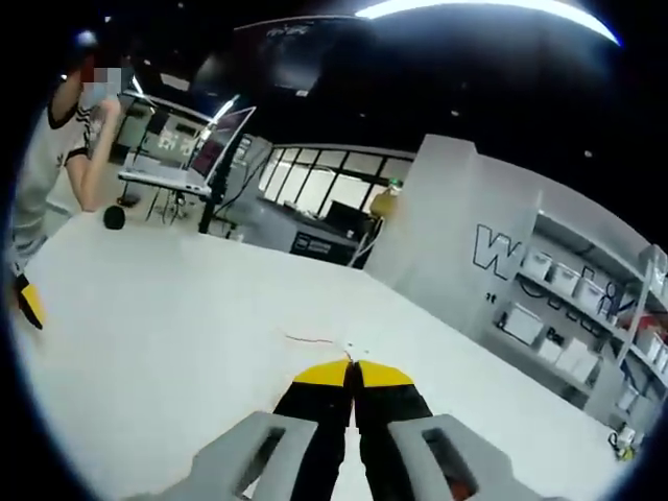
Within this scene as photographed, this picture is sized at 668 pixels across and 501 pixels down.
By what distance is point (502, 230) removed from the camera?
6.702 ft

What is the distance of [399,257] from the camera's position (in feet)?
8.913

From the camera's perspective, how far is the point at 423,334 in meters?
0.597

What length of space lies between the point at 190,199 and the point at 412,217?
3.838m

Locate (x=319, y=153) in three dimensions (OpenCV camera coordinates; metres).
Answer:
(-0.599, -2.450, 4.676)

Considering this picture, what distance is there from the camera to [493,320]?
5.953ft

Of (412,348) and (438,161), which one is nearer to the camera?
(412,348)

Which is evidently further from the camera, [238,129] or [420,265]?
[420,265]

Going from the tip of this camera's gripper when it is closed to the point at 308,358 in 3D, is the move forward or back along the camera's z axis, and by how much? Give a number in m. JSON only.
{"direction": "forward", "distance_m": 0.166}

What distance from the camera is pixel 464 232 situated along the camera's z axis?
2.308 m

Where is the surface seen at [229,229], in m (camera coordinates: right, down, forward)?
(-1.444, -0.381, 2.449)

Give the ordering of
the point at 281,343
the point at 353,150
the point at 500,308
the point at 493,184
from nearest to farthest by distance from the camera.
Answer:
1. the point at 281,343
2. the point at 500,308
3. the point at 493,184
4. the point at 353,150

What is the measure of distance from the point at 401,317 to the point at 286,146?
235.81 inches

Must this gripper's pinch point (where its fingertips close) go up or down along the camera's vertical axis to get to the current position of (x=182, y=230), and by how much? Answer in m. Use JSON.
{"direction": "up", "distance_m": 0.138}

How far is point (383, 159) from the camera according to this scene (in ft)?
12.376

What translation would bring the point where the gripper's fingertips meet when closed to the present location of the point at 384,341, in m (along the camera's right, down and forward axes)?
(0.073, 0.123, 0.326)

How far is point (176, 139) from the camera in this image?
11.945 feet

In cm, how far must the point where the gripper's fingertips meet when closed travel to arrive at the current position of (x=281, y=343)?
21.0

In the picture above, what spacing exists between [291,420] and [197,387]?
0.178 metres

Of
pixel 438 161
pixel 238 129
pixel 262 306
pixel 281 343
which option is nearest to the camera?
pixel 281 343

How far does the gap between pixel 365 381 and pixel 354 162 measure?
14.958ft

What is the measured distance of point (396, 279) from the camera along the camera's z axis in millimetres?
2710

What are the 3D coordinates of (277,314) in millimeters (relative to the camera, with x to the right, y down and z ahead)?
(-121, 97, 369)

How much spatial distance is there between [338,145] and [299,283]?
459.6 cm

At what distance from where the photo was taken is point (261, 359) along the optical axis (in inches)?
9.62

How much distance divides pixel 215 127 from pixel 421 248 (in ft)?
8.030

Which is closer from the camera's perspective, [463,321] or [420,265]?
[463,321]
